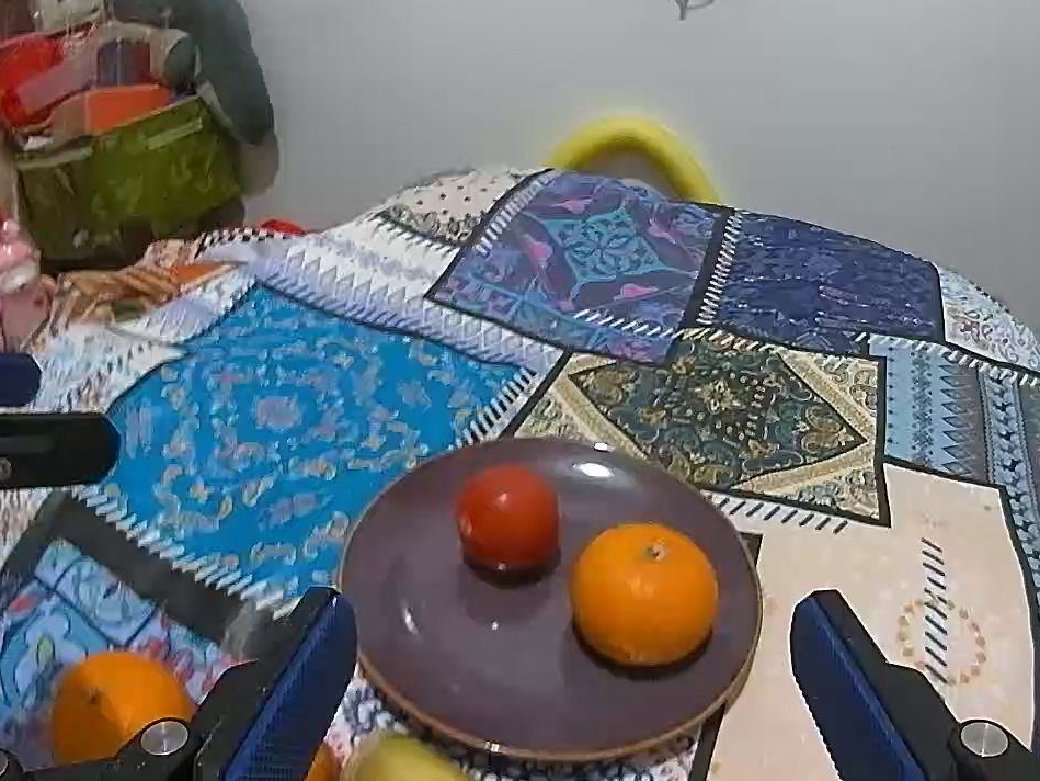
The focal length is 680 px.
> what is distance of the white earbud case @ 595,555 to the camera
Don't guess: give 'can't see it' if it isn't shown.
can't see it
> Locate an orange and estimate the distance from the camera (cm). Don't guess: give 'can't see it' if it isn't shown.
646,596, 26.5cm
> Point to a red tomato. Don't guess: give 'can't see it' if it isn't shown.
509,519
> Point to a brown plate. Don't guess: give 'can't see it' if it isn't shown.
481,670
